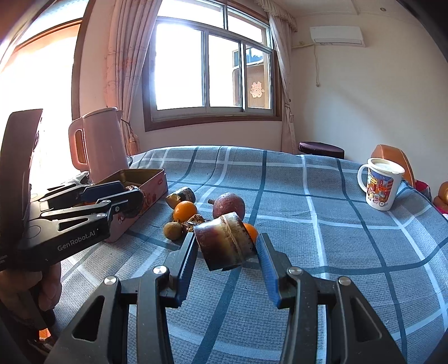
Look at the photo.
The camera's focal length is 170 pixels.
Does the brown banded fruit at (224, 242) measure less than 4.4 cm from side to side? Yes
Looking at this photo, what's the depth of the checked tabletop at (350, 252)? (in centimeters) 18.4
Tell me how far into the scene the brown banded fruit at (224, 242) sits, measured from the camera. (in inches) 4.2
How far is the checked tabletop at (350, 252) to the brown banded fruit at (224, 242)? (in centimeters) 19.9
